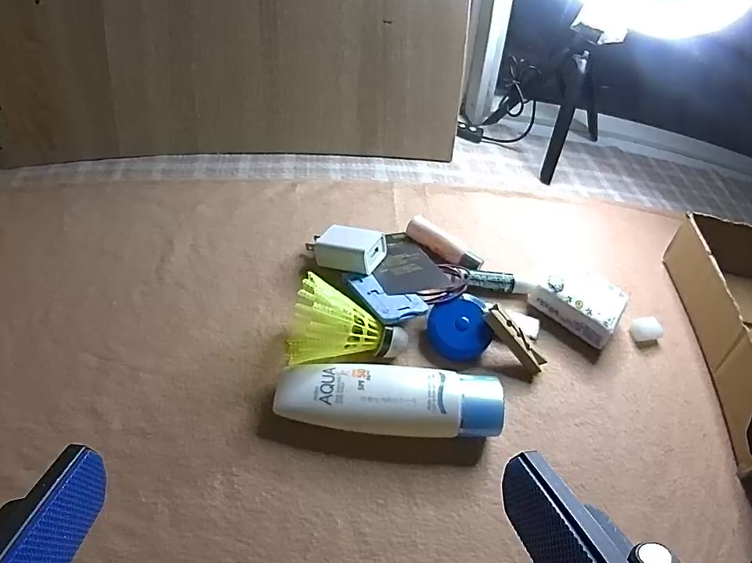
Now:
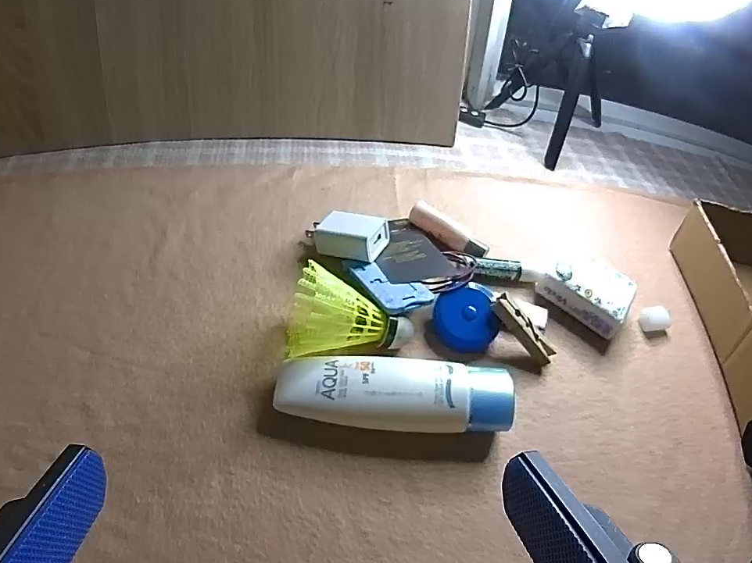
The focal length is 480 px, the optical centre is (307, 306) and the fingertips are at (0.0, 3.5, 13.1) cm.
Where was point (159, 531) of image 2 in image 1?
[163, 530]
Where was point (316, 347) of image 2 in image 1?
[314, 355]
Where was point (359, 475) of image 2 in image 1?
[358, 478]
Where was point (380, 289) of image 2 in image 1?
[376, 300]
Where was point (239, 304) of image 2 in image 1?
[244, 313]
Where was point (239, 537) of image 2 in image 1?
[241, 536]
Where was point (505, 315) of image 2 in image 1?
[497, 326]
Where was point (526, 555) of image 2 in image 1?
[524, 555]
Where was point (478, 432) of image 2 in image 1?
[470, 437]
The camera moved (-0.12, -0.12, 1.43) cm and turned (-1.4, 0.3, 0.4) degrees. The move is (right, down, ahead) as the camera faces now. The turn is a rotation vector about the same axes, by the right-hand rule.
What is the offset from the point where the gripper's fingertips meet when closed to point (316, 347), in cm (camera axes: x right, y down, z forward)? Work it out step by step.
Match in image 1: (314, 355)
Lens distortion: small
With the camera's turn undone = (314, 355) rotated by (1.4, -0.3, -0.4) degrees = (312, 343)
Shift in x = 312 − 316 = -4 px, too small to triangulate
Estimated depth ≈ 30.3 cm
Right of the camera = (x − centre x) × depth ÷ focal length = (316 − 307) × 30.3 ÷ 480 = 0.6 cm
Down from the camera = (y − centre y) × depth ÷ focal length = (347 − 306) × 30.3 ÷ 480 = 2.6 cm
From the fingertips = (right, down, depth) − fingertips = (0.6, 2.6, 30.3) − (0.0, 3.5, 13.1) = (0.6, -0.9, 17.2) cm
Between the fingers? no
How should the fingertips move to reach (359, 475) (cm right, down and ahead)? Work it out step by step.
Match in image 1: (358, 478)
Lens distortion: small
With the camera's turn undone = (358, 478) rotated by (1.4, -0.3, -0.4) degrees = (356, 464)
Shift in y = 464 − 475 = -11 px
Pixels from centre = 464 − 306 = 158 px
Depth = (focal length × move down − pixels from centre × move ahead) ÷ shift = (480 × (-0.12) − 158 × 1.43) ÷ (-11) = (-57.6 − 225.94) ÷ (-11) = -283.54 ÷ (-11) = 25.8 cm
Right of the camera ≈ 3.0 cm
Down from the camera ≈ 9.6 cm
From the fingertips = (right, down, depth) − fingertips = (3.0, 9.6, 25.8) − (0.0, 3.5, 13.1) = (3.0, 6.1, 12.7) cm
Between the fingers? no
